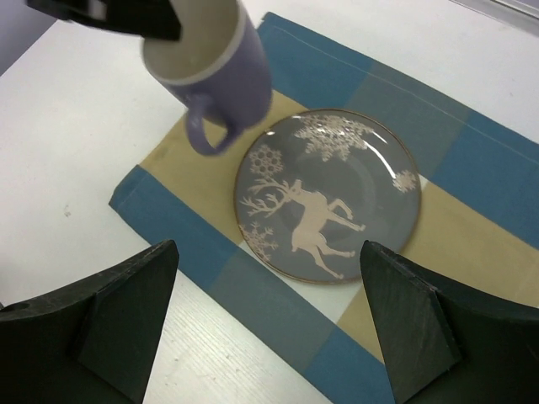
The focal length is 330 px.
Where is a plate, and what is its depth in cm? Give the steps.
Position in the image: (328, 181)
Edges: (235, 196), (420, 196)
Size in pixels = 420 - 235 = 185 px
True size ~ 21.0 cm
Distance from the camera = focal length * true size / size in pixels = 330 * 21.0 / 185 = 37.5 cm
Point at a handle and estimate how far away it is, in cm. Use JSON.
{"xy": [200, 101], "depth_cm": 23.2}
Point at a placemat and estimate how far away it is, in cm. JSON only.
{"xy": [476, 235], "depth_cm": 35.9}
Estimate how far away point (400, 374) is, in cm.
10.2
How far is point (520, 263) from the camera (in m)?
0.344
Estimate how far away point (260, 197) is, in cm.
40.1
